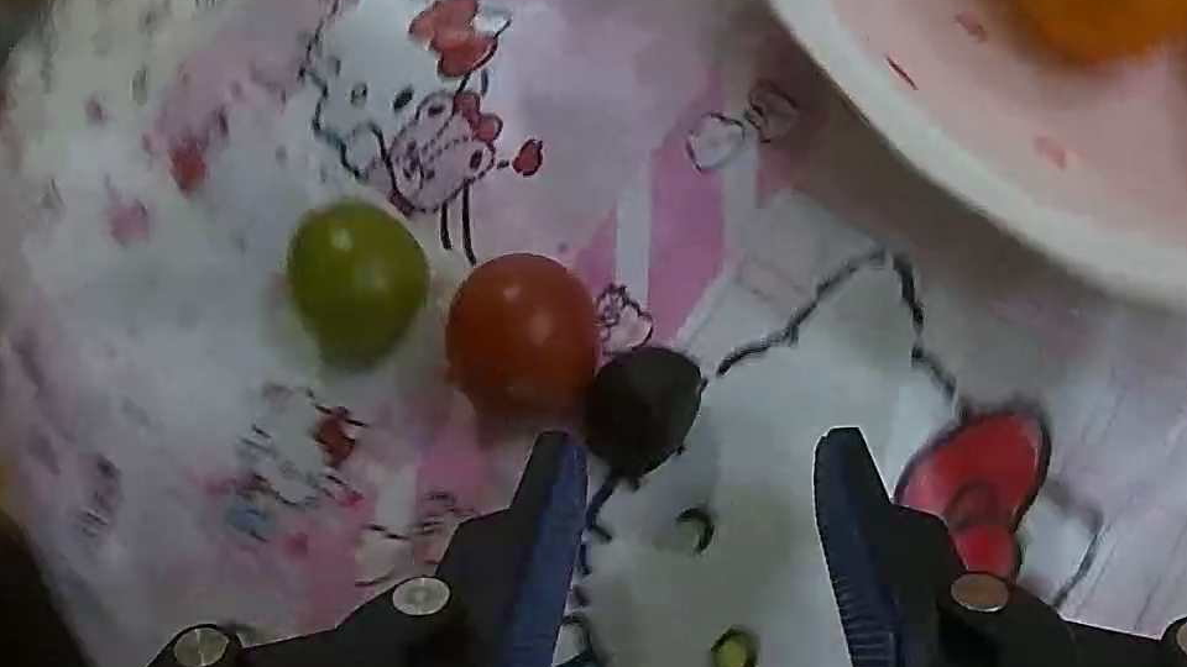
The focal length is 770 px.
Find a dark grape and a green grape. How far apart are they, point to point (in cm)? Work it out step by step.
Dark grape: pixel (643, 409), depth ≈ 13.4 cm
Green grape: pixel (355, 282), depth ≈ 13.7 cm
Offset across the image ≈ 6.1 cm
Depth offset = 13.7 - 13.4 = 0.3 cm
Total distance = √(offset across the image² + depth offset²) = √(6.1² + 0.3²) = 6.1 cm
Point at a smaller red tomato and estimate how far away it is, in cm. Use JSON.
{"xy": [523, 329], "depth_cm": 13.3}
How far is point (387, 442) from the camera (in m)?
0.143
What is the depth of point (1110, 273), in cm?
11.9
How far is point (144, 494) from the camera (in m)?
0.134
